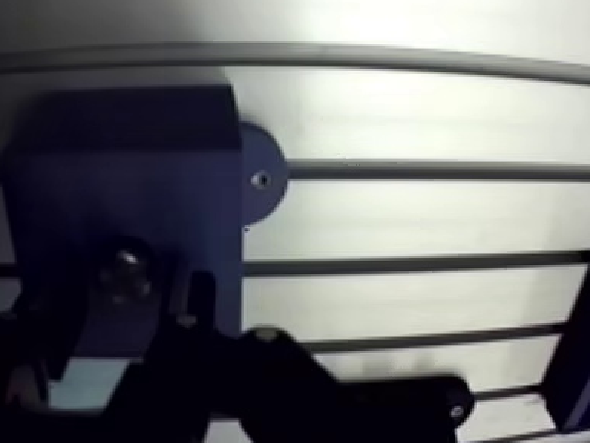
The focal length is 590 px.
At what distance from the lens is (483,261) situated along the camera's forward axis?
295mm

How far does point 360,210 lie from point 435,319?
0.270 feet

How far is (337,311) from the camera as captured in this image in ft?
0.954

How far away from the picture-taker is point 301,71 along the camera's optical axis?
23.0 cm

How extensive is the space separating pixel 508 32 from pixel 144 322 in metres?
0.187

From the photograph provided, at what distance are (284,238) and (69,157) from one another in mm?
121

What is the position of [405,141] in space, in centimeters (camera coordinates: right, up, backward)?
(4.8, 3.4, -25.1)

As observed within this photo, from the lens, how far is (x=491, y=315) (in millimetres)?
308

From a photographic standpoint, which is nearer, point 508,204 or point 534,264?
point 508,204

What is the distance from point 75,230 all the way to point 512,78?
0.191m

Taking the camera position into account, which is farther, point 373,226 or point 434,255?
point 434,255

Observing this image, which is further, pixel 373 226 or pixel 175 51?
pixel 373 226

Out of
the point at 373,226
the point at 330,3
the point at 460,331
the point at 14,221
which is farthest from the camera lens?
the point at 460,331

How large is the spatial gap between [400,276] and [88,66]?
17.4 centimetres

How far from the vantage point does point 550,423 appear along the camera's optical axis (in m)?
0.370

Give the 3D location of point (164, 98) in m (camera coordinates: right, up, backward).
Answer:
(-0.048, 0.045, -0.210)

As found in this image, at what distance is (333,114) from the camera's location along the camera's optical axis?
0.788 ft

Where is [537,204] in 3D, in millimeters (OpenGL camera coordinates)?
(122, 8, -277)

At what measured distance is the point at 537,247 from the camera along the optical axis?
289 mm

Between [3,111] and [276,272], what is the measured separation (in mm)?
144

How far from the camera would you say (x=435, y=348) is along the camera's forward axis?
31.5 centimetres

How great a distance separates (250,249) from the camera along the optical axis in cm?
26.6

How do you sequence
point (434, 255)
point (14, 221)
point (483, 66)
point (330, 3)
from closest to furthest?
point (14, 221) < point (330, 3) < point (483, 66) < point (434, 255)
